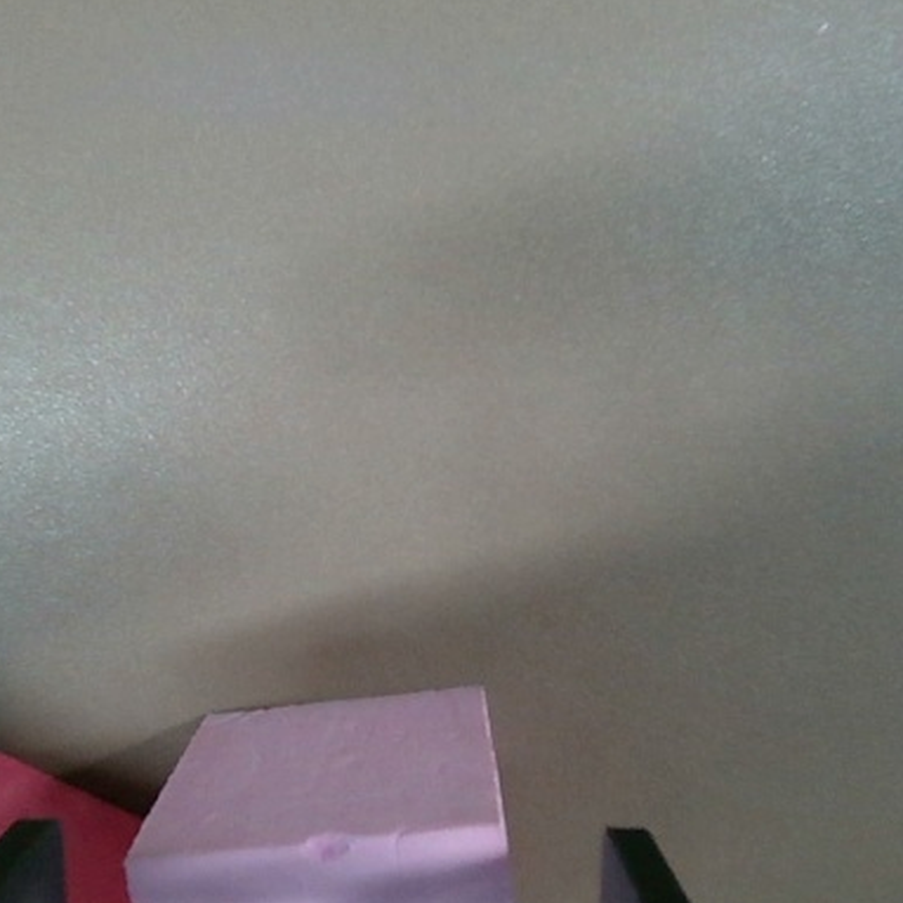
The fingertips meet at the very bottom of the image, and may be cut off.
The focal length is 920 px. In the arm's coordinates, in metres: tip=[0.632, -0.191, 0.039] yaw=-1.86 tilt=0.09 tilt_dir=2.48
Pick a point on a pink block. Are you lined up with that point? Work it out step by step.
Pink block: at (319, 861)
Spot straight below the gripper: (334, 874)
Offset right in the picture ~ 0.000 m
Offset up in the picture ~ 0.011 m
Picture right, in the arm's axes = (cos(yaw), sin(yaw)) = (cos(-1.86), sin(-1.86)) = (-0.285, -0.958)
Picture up, in the arm's axes = (-sin(yaw), cos(yaw)) = (0.958, -0.285)
Move = offset right * picture right + offset up * picture up = 0.000 * (-0.285, -0.958) + 0.011 * (0.958, -0.285) = (0.011, -0.003) m
Target = tip + move = (0.632, -0.191) + (0.011, -0.003) = (0.643, -0.194) m
Distance to move = sqrt(0.011**2 + (-0.003)**2) = 0.011 m
Lined up (within 0.02 m)? 0.011 < 0.02, so yes
